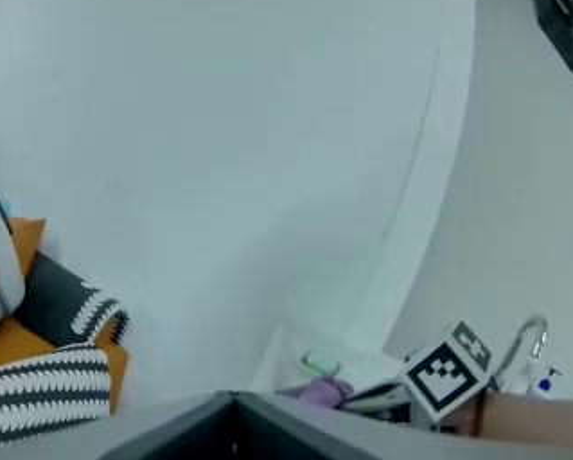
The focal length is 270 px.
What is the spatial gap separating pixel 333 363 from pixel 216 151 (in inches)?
21.80

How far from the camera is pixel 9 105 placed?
0.772 metres

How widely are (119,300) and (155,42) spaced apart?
0.806 metres

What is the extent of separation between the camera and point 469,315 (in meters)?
0.743

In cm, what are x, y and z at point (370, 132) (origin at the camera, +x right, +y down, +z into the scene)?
(20.0, -22.9, 63.0)

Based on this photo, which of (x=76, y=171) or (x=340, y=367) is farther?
(x=76, y=171)

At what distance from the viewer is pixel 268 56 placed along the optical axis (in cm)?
67.0

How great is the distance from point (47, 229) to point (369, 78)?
1053 millimetres

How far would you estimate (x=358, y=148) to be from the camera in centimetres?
62.9

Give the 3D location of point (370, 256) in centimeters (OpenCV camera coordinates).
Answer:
(18.9, 5.6, 60.6)

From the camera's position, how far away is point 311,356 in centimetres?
48.5

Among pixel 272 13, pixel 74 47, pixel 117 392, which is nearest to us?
pixel 117 392

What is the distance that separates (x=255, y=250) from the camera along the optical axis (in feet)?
2.054

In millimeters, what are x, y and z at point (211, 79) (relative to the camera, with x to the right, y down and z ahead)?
(-191, -413, 678)

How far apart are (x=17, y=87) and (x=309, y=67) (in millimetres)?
1234

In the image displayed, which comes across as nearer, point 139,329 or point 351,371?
point 351,371

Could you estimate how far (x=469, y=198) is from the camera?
0.770 meters

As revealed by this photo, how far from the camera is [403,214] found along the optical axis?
0.608 metres

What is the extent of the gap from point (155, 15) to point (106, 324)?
3.257 feet

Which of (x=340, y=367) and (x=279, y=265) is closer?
(x=340, y=367)

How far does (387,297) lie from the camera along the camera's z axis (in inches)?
23.40

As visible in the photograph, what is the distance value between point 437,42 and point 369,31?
184 mm

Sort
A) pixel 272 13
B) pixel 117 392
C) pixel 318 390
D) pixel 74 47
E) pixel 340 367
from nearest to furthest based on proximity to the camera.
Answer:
pixel 318 390 < pixel 340 367 < pixel 117 392 < pixel 272 13 < pixel 74 47
